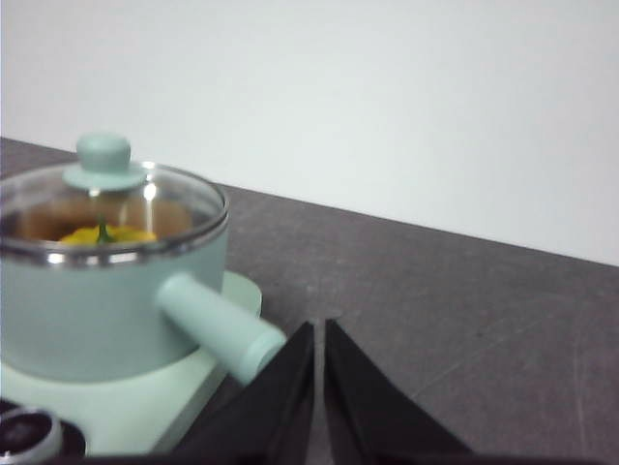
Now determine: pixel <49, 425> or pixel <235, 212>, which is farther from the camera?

Pixel <235, 212>

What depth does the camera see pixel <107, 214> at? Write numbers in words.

Three hundred thirty-six millimetres

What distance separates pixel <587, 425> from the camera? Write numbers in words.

Three hundred sixty millimetres

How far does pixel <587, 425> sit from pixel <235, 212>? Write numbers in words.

Five hundred thirteen millimetres

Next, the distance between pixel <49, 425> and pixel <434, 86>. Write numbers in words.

Six hundred twenty-two millimetres

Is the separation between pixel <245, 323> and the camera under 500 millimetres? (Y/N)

Y

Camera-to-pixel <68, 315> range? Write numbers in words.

Two hundred forty millimetres

